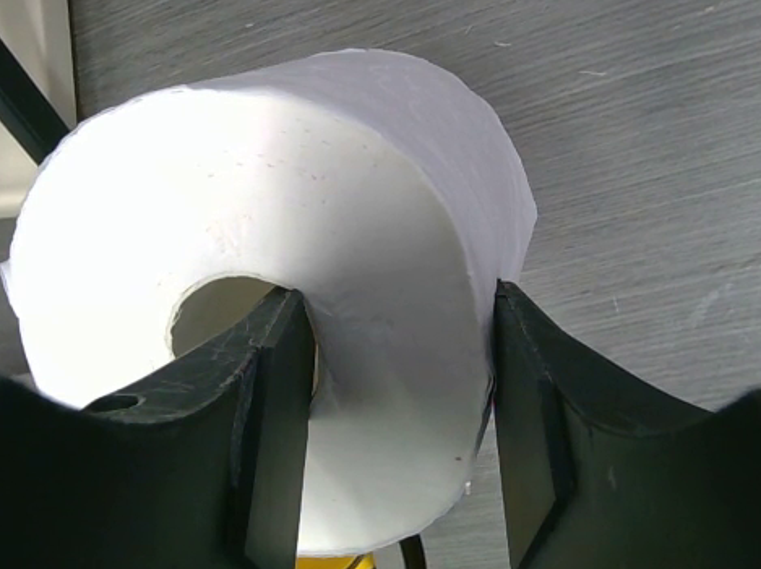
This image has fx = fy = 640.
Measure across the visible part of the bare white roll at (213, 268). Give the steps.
True size ≈ 9.8 cm
Endpoints: (18, 220), (487, 337)
Size in pixels = √((487 − 18)² + (337 − 220)²) = 483 px
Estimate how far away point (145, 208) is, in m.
0.123
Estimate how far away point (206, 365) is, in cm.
9.0
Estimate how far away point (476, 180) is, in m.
0.149
